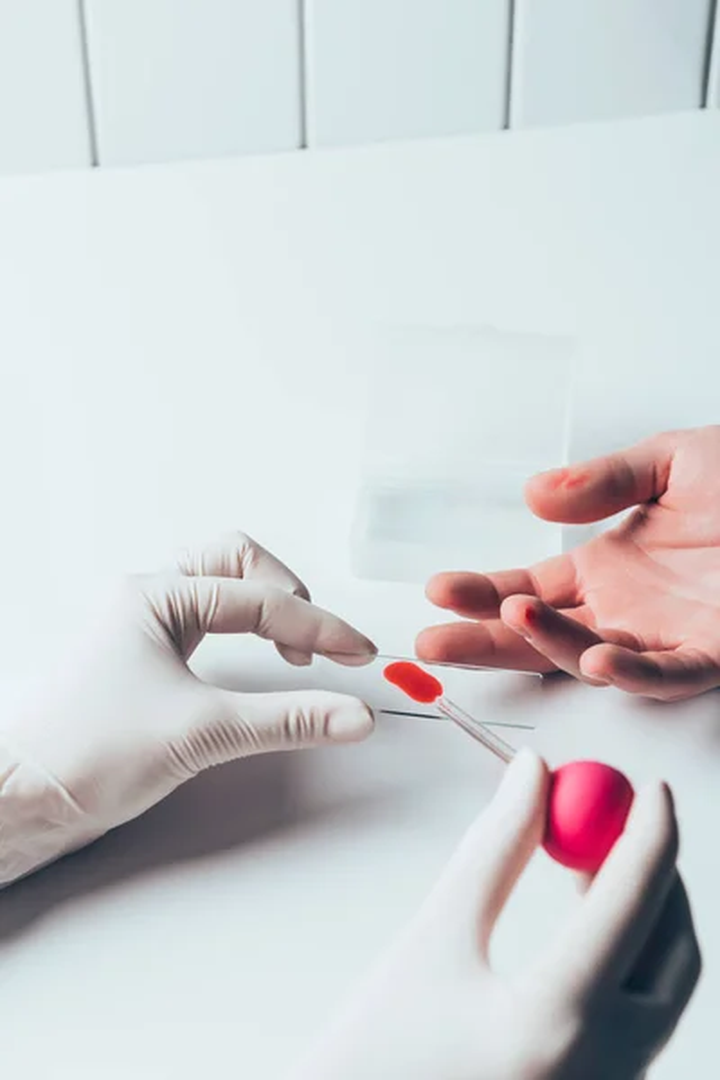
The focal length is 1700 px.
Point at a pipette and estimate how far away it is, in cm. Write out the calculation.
Pixel: (571, 783)
Edge pixels: (391, 663), (616, 839)
Size in pixels = √((616 − 391)² + (839 − 663)²) = 286 px
Physical size ≈ 9.5 cm
Distance from the camera = focal length × physical size ÷ size in pixels = 1700 × 9.5 ÷ 286 = 56.5 cm
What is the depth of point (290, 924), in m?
0.67
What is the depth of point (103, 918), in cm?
67.4
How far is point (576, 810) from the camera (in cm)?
56.2
